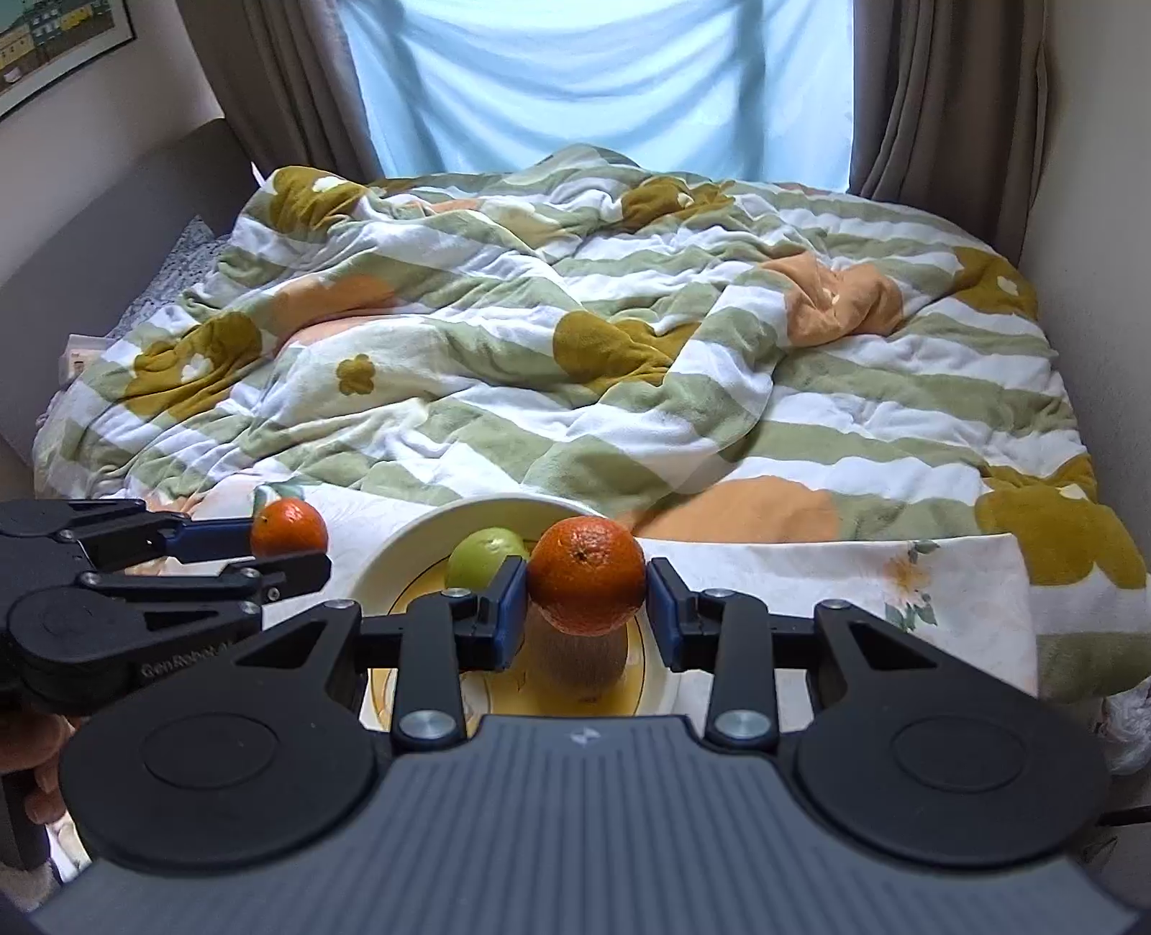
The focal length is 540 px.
<question>Would the orange at pixel (585, 566) make it through a 70 mm-wide passage?
(A) No
(B) Yes</question>
<answer>B</answer>
<question>Please report the distance between the lens and the orange at pixel (585, 566).
(A) 128 mm
(B) 59 mm</question>
<answer>A</answer>
